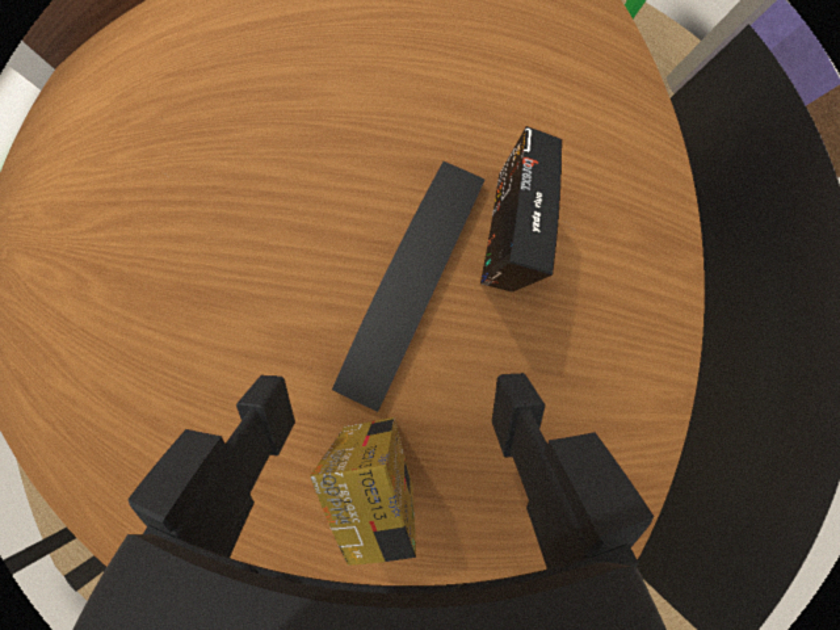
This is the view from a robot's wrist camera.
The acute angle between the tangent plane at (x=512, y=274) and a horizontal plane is 90 degrees.
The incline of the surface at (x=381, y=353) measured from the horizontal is 0 degrees.
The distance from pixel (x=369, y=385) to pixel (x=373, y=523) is 0.07 metres.
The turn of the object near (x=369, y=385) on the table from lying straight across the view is 65 degrees.
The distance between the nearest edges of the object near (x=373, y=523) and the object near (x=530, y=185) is 0.09 metres.
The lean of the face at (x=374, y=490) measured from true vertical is 90 degrees.
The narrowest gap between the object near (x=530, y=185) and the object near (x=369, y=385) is 0.01 metres.
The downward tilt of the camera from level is 86 degrees.
